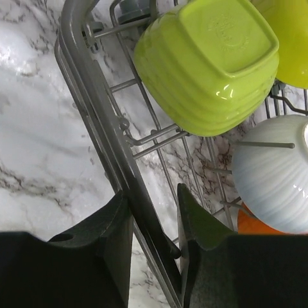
| the lime-green bowl near [208, 61] depth | 5.7 inches |
| distance from camera to point [225, 160] | 12.6 inches |
| camera proximity point [103, 25] vs point [247, 42] | Point [247, 42] |
| spatial distance the lime-green bowl near [208, 61] to point [225, 160] | 7.7 inches |
| range to point [46, 44] | 8.2 inches |
| straight-line distance point [252, 133] to point [274, 41] | 3.7 inches |
| point [252, 133] camera range | 9.1 inches |
| Euclidean distance point [98, 170] to point [247, 42] | 6.8 inches |
